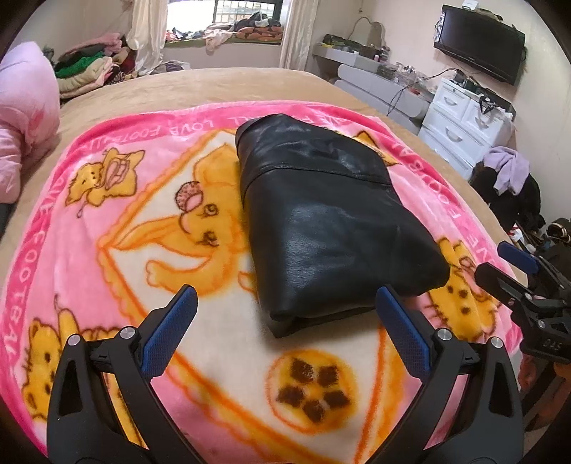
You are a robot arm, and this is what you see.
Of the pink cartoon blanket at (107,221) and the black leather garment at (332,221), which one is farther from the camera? the pink cartoon blanket
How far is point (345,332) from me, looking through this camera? 21.3 cm
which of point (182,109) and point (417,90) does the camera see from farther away point (417,90)
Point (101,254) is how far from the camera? 22.2 cm
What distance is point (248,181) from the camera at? 25.1 cm
